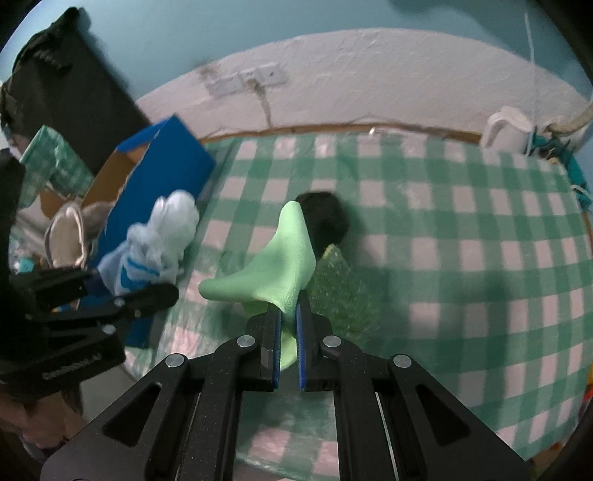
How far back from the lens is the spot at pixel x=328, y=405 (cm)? 16
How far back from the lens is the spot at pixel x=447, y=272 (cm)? 19
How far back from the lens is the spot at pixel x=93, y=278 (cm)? 12
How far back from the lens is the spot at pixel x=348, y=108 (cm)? 73
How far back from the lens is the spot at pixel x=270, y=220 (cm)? 27
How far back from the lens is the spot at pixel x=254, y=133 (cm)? 98
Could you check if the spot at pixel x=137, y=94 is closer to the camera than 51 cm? No
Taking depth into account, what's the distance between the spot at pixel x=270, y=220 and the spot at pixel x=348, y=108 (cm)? 70
